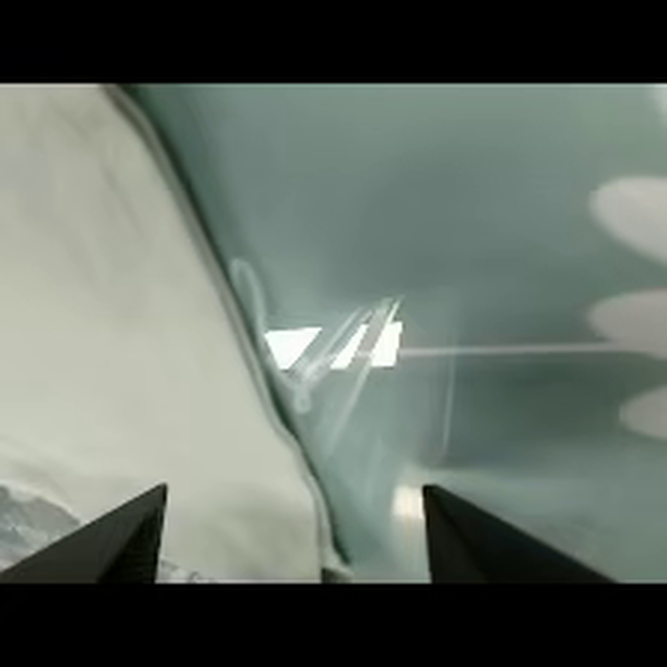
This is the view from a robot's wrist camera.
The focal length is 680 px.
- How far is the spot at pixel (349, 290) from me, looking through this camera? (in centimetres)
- 15.9 cm
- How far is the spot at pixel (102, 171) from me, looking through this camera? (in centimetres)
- 17.2 cm
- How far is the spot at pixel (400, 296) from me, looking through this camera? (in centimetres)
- 15.3 cm
